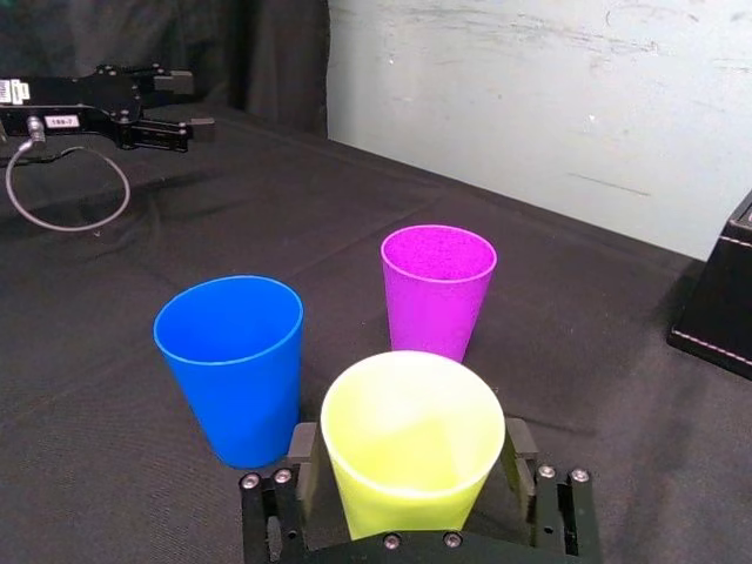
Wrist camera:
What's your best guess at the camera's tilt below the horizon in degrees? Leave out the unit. 34
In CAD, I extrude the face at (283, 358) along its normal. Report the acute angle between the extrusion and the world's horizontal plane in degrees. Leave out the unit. 8
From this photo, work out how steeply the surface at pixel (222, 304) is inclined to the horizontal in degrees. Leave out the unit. 86
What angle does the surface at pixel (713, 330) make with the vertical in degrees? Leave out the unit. 1
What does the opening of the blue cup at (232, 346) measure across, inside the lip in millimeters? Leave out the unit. 61
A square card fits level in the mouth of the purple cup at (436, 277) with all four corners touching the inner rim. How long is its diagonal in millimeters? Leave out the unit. 63
